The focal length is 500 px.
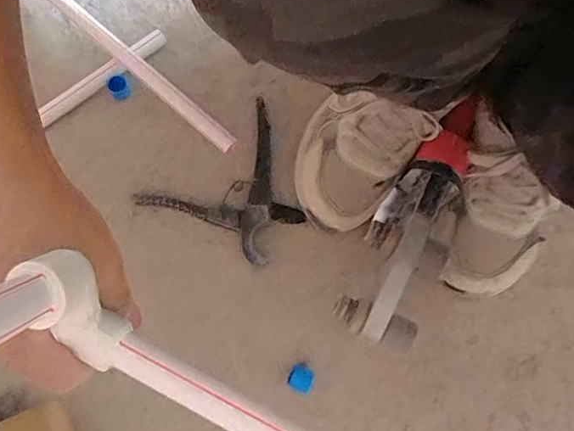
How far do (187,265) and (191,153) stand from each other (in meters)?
0.131

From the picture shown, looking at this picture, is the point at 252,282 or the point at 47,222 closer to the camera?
the point at 47,222

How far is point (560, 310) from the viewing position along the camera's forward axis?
564mm

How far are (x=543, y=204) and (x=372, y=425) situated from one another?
27.4cm

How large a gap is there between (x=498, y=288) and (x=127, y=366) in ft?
1.302

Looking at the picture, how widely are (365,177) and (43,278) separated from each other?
1.227 feet

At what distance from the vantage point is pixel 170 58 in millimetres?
589

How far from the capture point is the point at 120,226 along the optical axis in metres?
0.538

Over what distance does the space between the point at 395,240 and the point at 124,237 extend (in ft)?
0.936

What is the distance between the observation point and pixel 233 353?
0.520m

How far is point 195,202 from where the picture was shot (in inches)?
21.47

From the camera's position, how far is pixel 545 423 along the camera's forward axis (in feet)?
1.762

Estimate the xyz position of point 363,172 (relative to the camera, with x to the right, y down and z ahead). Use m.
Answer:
(0.075, -0.045, 0.519)

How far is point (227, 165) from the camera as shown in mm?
561

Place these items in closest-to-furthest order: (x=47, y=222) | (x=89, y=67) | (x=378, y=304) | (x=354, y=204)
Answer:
1. (x=47, y=222)
2. (x=378, y=304)
3. (x=354, y=204)
4. (x=89, y=67)

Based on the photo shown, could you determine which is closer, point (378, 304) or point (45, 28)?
point (378, 304)

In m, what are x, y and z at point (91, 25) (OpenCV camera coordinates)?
(-0.239, -0.232, 0.575)

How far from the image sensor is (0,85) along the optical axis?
0.245 meters

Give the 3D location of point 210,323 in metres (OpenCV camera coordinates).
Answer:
(-0.084, 0.114, 0.528)

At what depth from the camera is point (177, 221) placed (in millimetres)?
550

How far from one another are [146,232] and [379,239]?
249 millimetres

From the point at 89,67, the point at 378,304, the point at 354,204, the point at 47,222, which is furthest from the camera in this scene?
the point at 89,67
